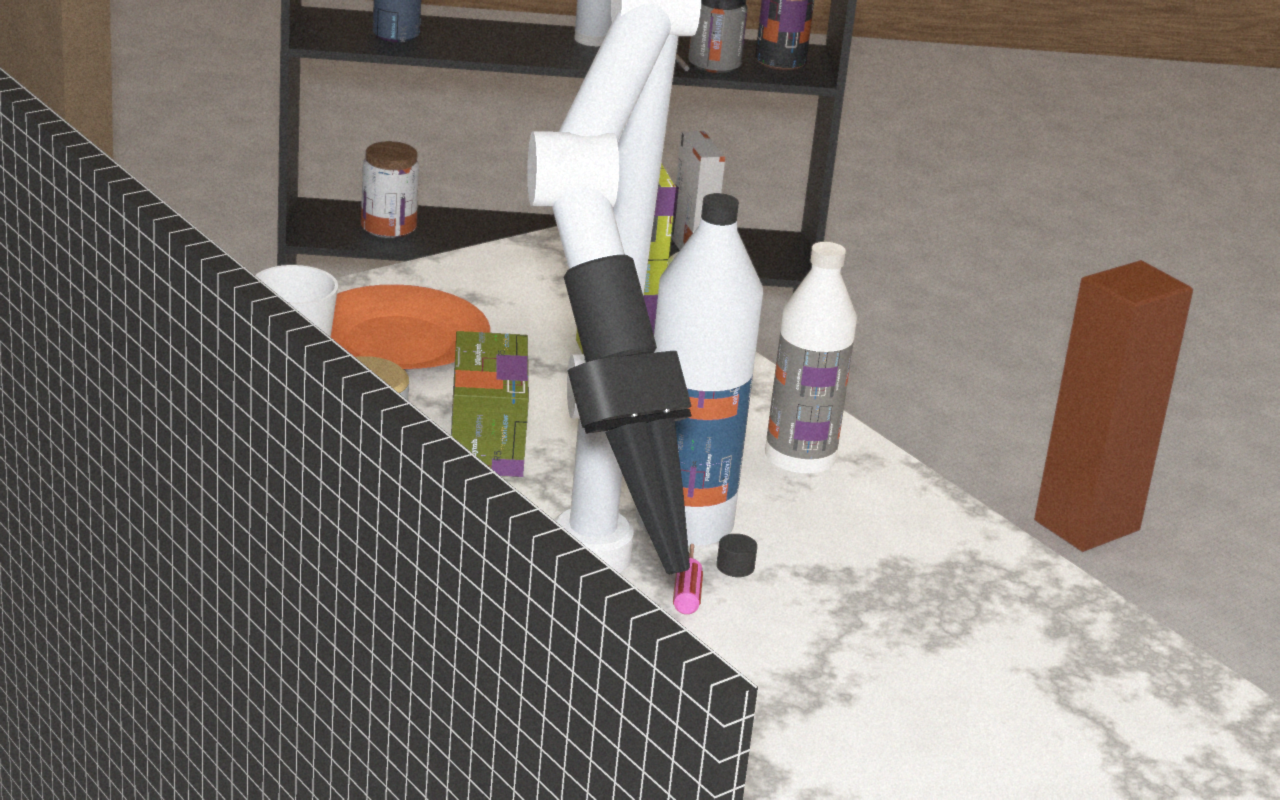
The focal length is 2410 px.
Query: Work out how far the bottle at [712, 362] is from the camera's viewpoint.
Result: about 2.02 m
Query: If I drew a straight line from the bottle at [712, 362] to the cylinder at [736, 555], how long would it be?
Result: about 0.17 m
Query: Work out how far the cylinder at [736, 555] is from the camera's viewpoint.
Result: about 2.06 m
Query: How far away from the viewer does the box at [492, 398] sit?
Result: about 2.14 m
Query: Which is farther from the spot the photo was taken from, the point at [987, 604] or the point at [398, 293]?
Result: the point at [398, 293]
